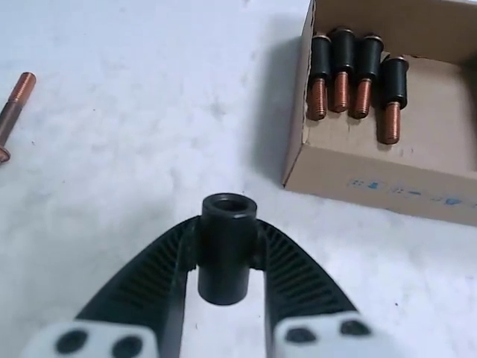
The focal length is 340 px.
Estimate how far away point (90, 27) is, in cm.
28.0
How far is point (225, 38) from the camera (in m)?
0.278
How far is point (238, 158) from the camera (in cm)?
22.2
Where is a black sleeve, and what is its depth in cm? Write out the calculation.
Position in the image: (225, 254)
Endpoints: (230, 193), (230, 304)
Apparent span = 304 − 193 = 111 px
Real span ≈ 4.2 cm
Depth = focal length × real span / apparent span = 340 × 4.2 / 111 = 12.9 cm
